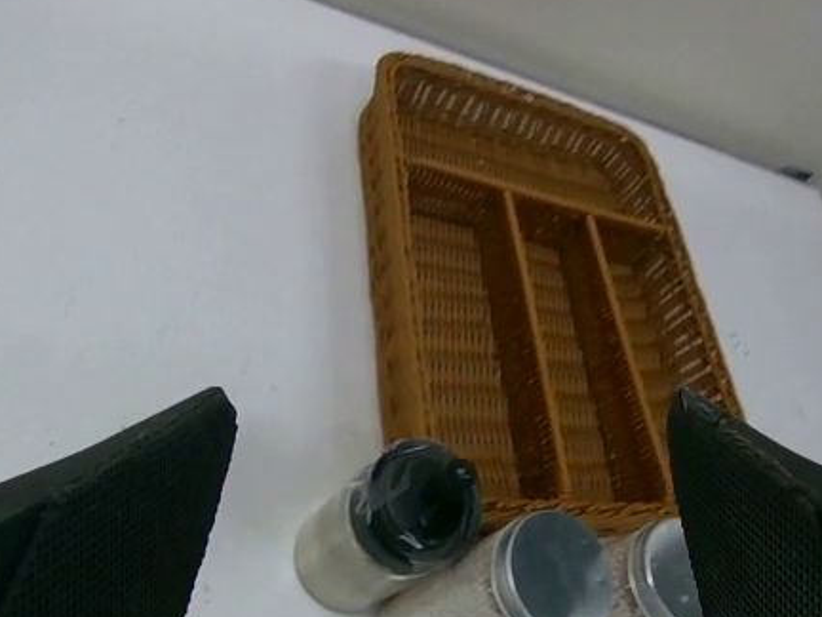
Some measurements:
Question: From the tips of the fingers, how far forward along the approach axis is the condiment bottle near 402,520 (cm)? Leave out the unit.
Answer: 6.4

Question: Is the condiment bottle near 402,520 leftwards compared to the claw?
Answer: Yes.

